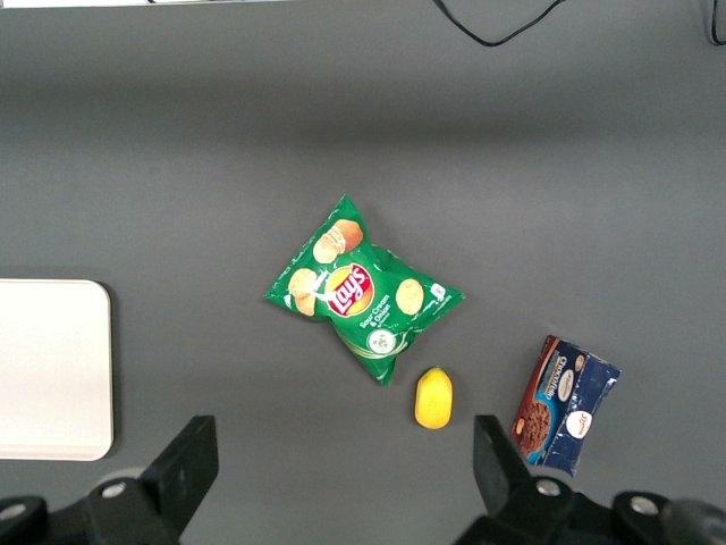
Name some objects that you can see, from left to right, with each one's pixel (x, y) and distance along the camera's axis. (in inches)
green chip bag: [377, 304], 21.8 in
yellow oval object: [433, 407], 22.8 in

